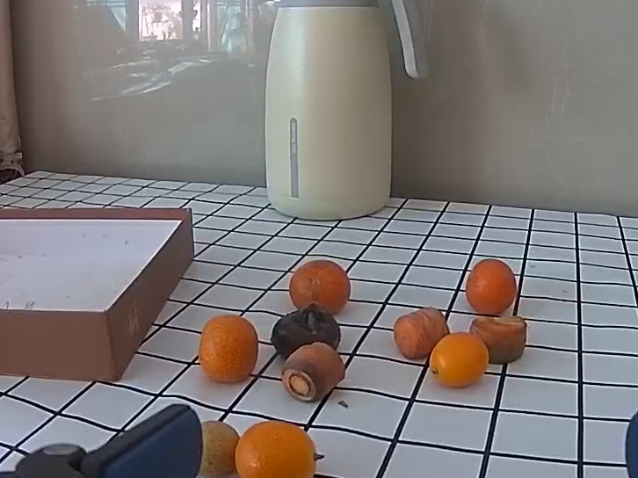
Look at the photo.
If you stood behind the camera looking the way it points, which hand would be on the side of the small bright orange located at (459, 360): left or right?
Answer:
Right
A tool is carried from the small bright orange located at (459, 360) straight over to the dark purple fruit located at (312, 325). Does it head left or right in the picture?
Answer:
Left
